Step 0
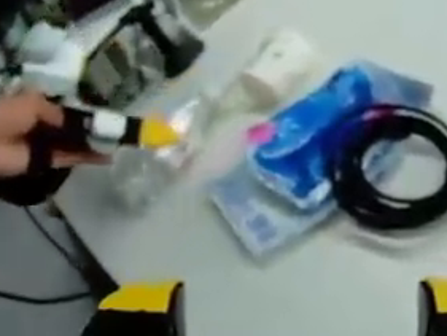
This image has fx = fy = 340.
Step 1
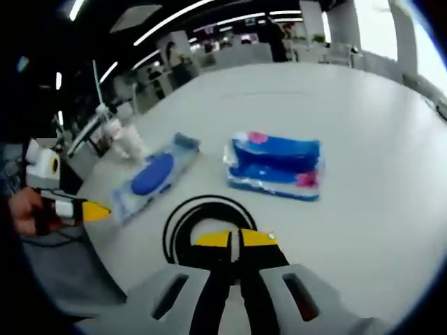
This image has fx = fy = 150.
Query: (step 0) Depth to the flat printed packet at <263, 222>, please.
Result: The camera is 0.268 metres from the flat printed packet at <263, 222>.
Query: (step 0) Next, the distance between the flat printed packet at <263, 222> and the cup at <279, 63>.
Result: About 0.181 metres.
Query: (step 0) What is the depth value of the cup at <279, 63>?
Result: Roughly 0.352 metres from the viewpoint.
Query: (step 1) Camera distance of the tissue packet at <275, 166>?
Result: The tissue packet at <275, 166> sits about 0.192 metres away.
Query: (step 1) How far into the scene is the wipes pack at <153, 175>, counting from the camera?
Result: About 0.251 metres from the camera.
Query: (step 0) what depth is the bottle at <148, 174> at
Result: Maybe 0.428 metres.
